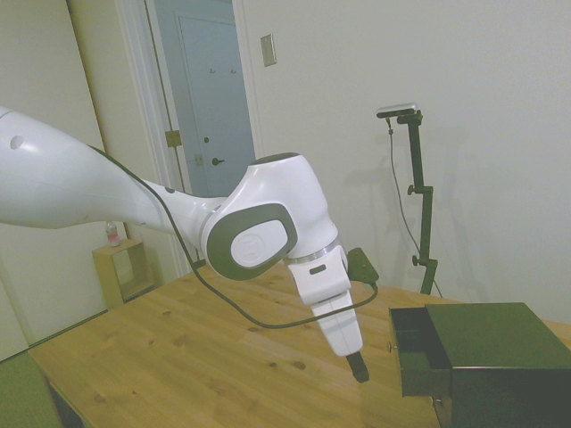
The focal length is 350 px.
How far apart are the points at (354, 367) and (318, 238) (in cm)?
19.5
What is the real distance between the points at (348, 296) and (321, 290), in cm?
3.4
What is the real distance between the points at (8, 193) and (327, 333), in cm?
35.5
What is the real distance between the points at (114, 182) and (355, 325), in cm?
33.2
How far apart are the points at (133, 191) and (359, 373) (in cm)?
39.6
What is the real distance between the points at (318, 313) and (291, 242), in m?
0.091
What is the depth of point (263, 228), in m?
0.404
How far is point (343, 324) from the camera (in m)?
0.419
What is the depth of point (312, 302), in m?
0.423
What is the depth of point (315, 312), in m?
0.424
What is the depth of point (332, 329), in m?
0.421
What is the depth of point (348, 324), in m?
0.419
